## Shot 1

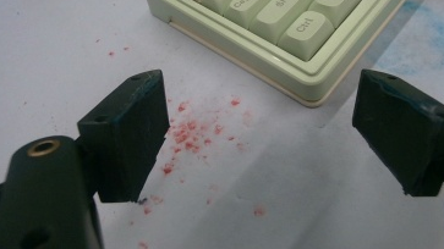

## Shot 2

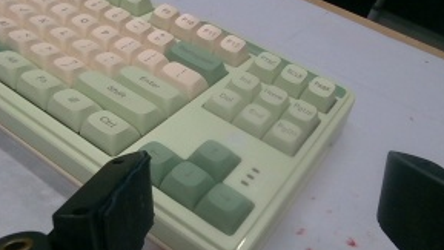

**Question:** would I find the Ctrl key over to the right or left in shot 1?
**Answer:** right

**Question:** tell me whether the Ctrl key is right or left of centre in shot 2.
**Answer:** left

